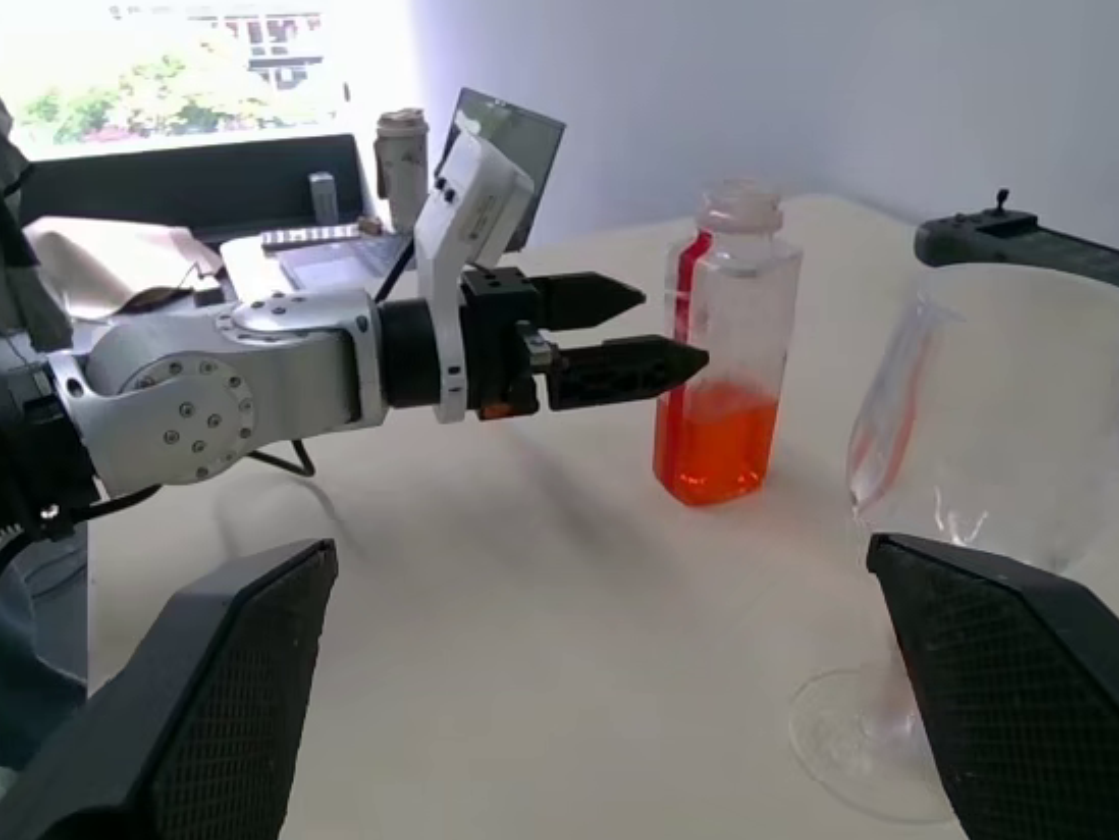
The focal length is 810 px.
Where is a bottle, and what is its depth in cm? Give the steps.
Pixel: (722, 345)
Edge pixels: (705, 504), (752, 189)
Size in pixels = √((752 - 705)² + (504 - 189)²) = 318 px
Real size ≈ 15.3 cm
Depth = focal length · real size / size in pixels = 810 · 15.3 / 318 = 39.0 cm
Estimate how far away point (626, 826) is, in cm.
26.7
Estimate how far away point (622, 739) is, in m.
0.30
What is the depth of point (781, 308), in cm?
38.0
